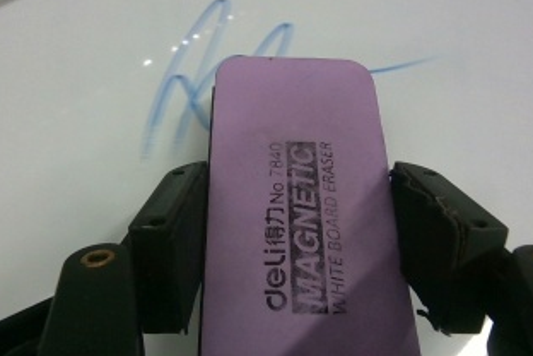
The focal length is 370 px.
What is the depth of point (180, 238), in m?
0.07
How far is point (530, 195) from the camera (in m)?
0.14
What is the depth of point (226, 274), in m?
0.08
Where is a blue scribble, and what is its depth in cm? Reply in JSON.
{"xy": [195, 86], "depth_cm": 15.0}
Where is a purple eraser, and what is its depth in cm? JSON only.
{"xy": [308, 310], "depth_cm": 7.8}
